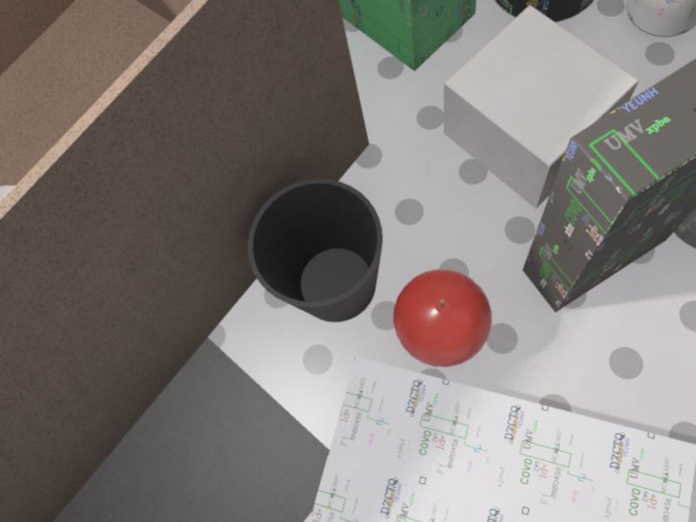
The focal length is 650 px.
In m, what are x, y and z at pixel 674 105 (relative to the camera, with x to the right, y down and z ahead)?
(0.134, -0.064, 0.269)

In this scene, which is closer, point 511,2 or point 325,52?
point 325,52

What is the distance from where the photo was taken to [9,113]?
0.532 m

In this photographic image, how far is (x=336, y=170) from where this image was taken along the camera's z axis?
0.461m

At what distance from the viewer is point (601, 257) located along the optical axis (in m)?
0.342

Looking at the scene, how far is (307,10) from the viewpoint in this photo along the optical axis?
1.057ft

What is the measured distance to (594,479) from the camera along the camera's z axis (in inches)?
14.72

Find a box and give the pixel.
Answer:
(530, 101)

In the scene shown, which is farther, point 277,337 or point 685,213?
point 277,337

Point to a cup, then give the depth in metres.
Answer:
[317, 248], 0.451 metres

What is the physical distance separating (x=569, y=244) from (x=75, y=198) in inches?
9.33

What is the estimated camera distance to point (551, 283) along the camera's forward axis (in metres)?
0.398

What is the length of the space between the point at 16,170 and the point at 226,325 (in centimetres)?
21.8

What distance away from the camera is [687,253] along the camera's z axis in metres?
0.426

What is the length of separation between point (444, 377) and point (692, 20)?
0.307 m

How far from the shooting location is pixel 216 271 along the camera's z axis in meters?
0.404

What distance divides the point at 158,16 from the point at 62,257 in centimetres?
33.1

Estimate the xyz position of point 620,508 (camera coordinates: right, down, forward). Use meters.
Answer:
(0.153, 0.139, 0.367)

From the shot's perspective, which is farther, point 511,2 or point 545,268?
point 511,2
